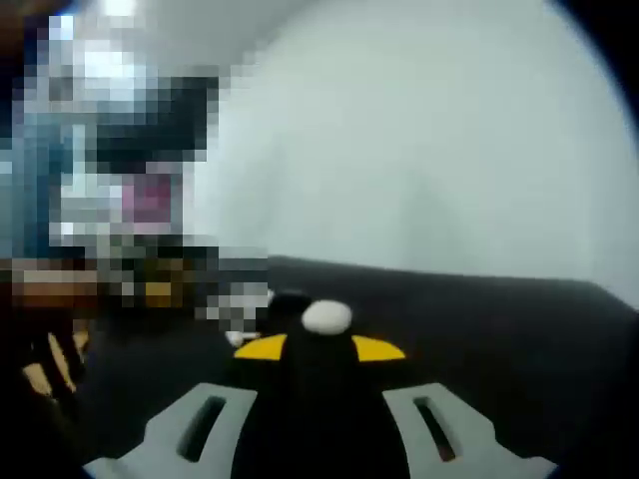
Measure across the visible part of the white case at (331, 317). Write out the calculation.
Physical size ≈ 5.5 cm
Edge pixels: (301, 314), (351, 320)
Size in pixels = √((351 - 301)² + (320 - 314)²) = 50 px
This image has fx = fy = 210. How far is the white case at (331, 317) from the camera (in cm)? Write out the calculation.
Distance = focal length × physical size / size in pixels = 210 × 5.5 / 50 = 23.1 cm
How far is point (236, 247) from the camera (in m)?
1.152
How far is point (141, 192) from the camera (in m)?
0.591
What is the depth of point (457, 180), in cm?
46.2
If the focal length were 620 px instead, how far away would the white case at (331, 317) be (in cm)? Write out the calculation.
Distance = focal length × physical size / size in pixels = 620 × 5.5 / 50 = 68.2 cm
